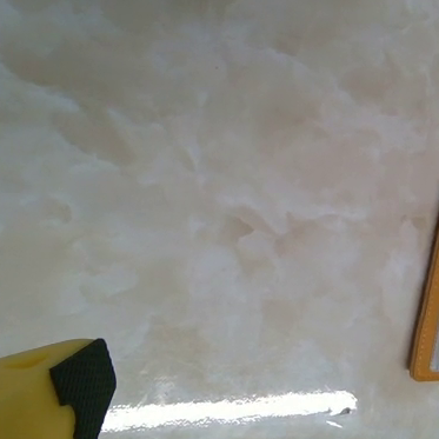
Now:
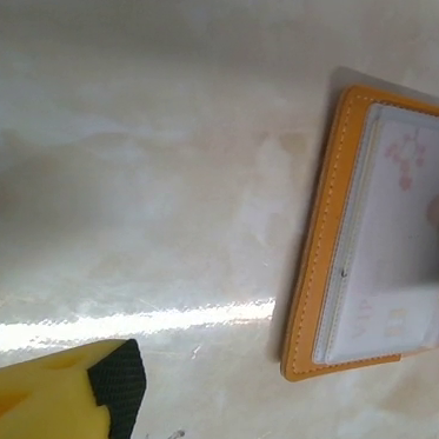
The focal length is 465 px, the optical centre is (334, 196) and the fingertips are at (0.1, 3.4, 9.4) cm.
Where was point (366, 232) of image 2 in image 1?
out of view
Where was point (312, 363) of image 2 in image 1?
[429, 370]
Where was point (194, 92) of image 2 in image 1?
[371, 192]
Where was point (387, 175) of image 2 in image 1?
out of view
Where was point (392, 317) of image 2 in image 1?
out of view
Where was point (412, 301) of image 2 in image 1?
out of view
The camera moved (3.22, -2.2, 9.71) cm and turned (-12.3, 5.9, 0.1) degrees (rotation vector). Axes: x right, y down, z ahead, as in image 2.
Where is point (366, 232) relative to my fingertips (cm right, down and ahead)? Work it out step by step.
Match in image 1: out of view, so can't triangulate
Depth ~ 15.8 cm
Right of the camera = (x - centre x) * depth / focal length = (366 - 334) * 15.8 / 465 = 1.1 cm
Down from the camera = (y - centre y) * depth / focal length = (232 - 196) * 15.8 / 465 = 1.2 cm
From the fingertips = (right, down, depth) - fingertips = (1.1, 1.2, 15.8) - (0.1, 3.4, 9.4) = (1.0, -2.2, 6.4) cm
Between the fingers? no
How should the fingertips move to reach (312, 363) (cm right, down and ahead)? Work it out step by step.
Match in image 1: (429, 370)
Lens distortion: small
Without the rotation = (429, 370) rotated by (12.3, -5.9, -0.1) degrees = (376, 261)
Parallax in y = 261 - 363 = -102 px
Pixels from centre = 261 - 196 = 65 px
Depth = (focal length * move down - pixels from centre * move ahead) / parallax = (465 * (-2.2) - 65 * 9.71) / (-102) = (-1023 - 631.15) / (-102) = -1654.15 / (-102) = 16.2 cm
Right of the camera = (x - centre x) * depth / focal length = (312 - 334) * 16.2 / 465 = -0.8 cm
Down from the camera = (y - centre y) * depth / focal length = (363 - 196) * 16.2 / 465 = 5.8 cm
From the fingertips = (right, down, depth) - fingertips = (-0.8, 5.8, 16.2) - (0.1, 3.4, 9.4) = (-0.9, 2.4, 6.8) cm
Between the fingers? no
